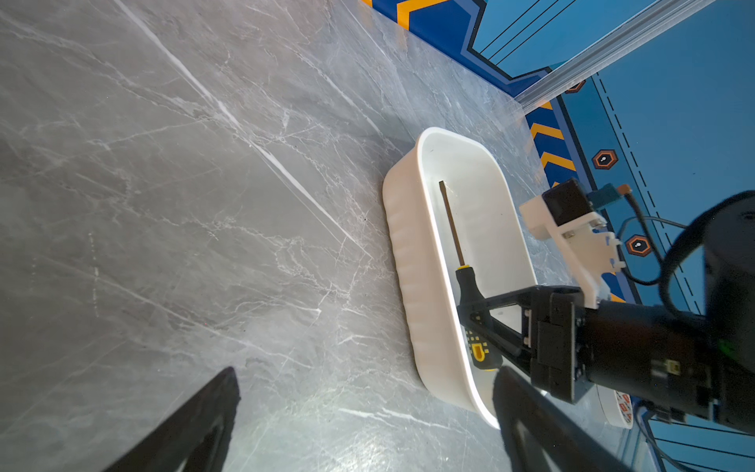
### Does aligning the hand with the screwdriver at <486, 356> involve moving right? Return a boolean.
true

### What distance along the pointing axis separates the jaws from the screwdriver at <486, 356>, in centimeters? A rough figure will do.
11 cm from the fingertips.

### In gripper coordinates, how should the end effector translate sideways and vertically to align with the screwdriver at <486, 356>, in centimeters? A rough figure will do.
Move the gripper 11 cm right and 12 cm down.

